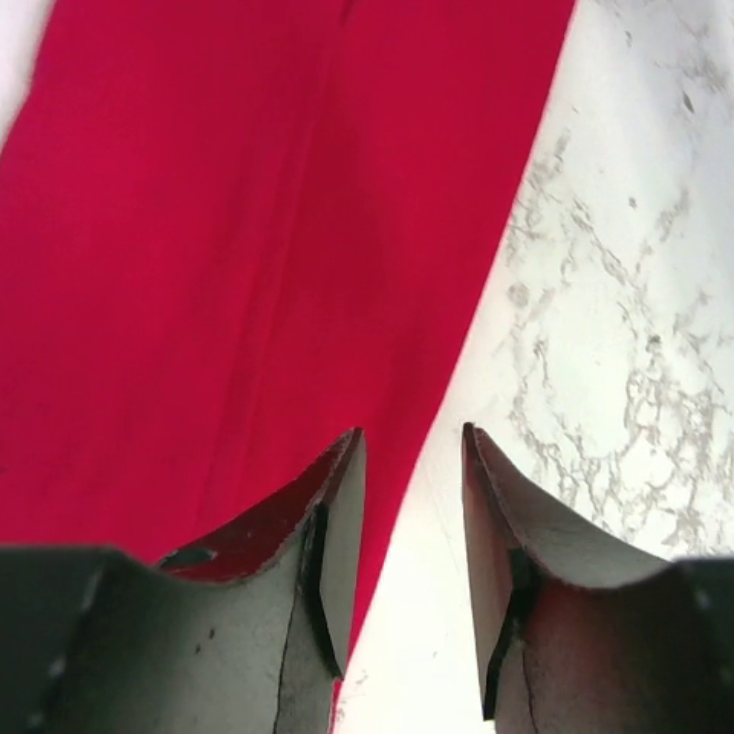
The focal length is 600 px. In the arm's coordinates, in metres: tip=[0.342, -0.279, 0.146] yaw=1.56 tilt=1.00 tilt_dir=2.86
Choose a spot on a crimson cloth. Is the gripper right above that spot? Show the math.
Crimson cloth: pixel (243, 217)
Spot straight below the gripper: (300, 428)
Offset right in the picture: about -0.027 m
Offset up in the picture: about 0.091 m
Picture right, in the arm's axes = (cos(yaw), sin(yaw)) = (cos(1.56), sin(1.56)) = (0.011, 1.000)
Picture up, in the arm's axes = (-sin(yaw), cos(yaw)) = (-1.000, 0.011)
Move = offset right * picture right + offset up * picture up = -0.027 * (0.011, 1.000) + 0.091 * (-1.000, 0.011) = (-0.091, -0.026) m
New position = tip + move = (0.342, -0.279) + (-0.091, -0.026) = (0.251, -0.305) m
Distance to move = sqrt((-0.091)^2 + (-0.026)^2) = 0.095 m
Lined up (within 0.02 m)? 0.095 >= 0.02, so no
